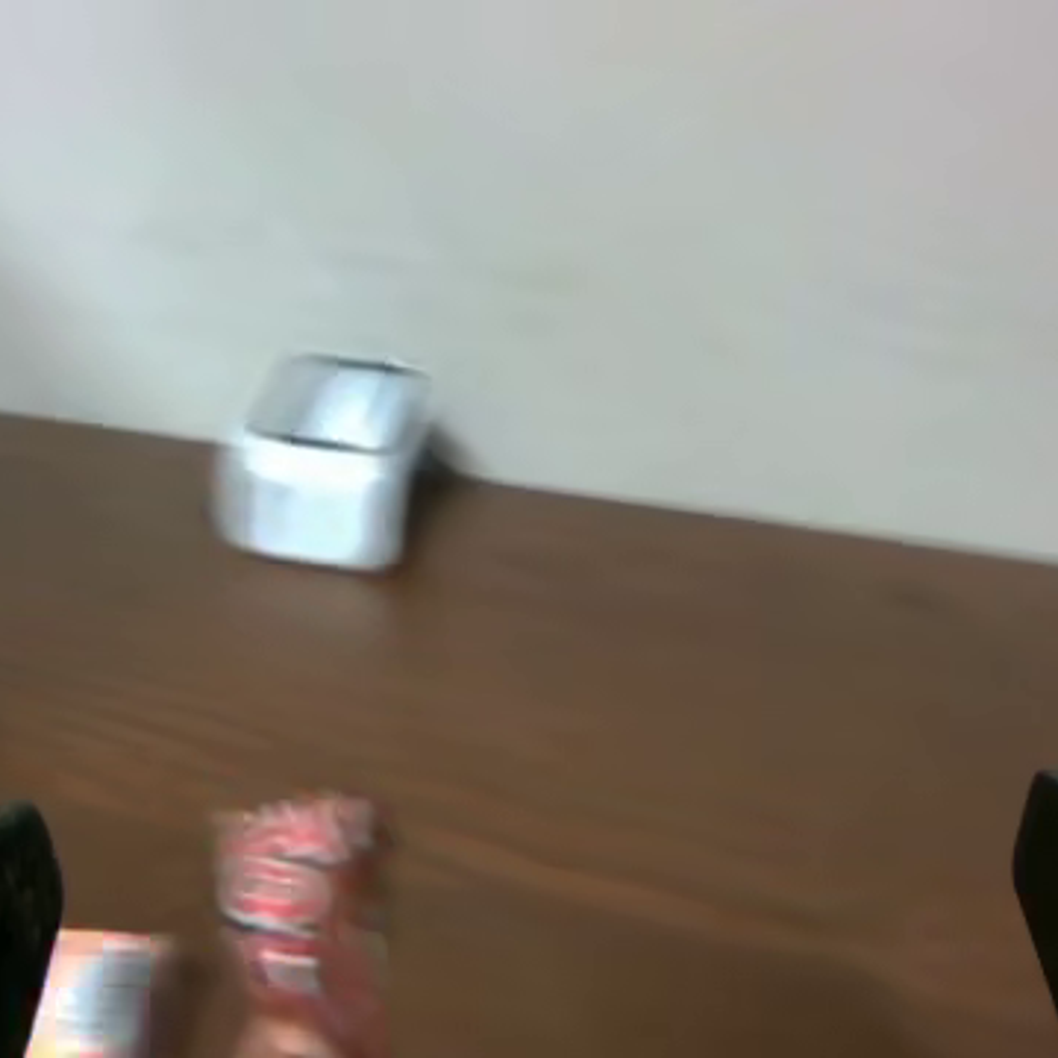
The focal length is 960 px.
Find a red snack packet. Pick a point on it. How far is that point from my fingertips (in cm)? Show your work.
Where the fingertips would meet: at (515, 875), depth ~ 9.5 cm
Red snack packet: at (301, 847), depth ~ 30.8 cm
Ahead = object depth - fingertip depth = 30.8 - 9.5 = 21.3 cm
Right of the fingertips ~ -7.0 cm
Down from the fingertips ~ 7.0 cm
Distance = sqrt(ahead**2 + right**2 + down**2) = sqrt(21.3**2 + (-7.0)**2 + 7.0**2) = 23.5 cm
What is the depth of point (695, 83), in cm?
51.5
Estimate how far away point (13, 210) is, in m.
0.655
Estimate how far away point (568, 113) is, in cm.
53.7
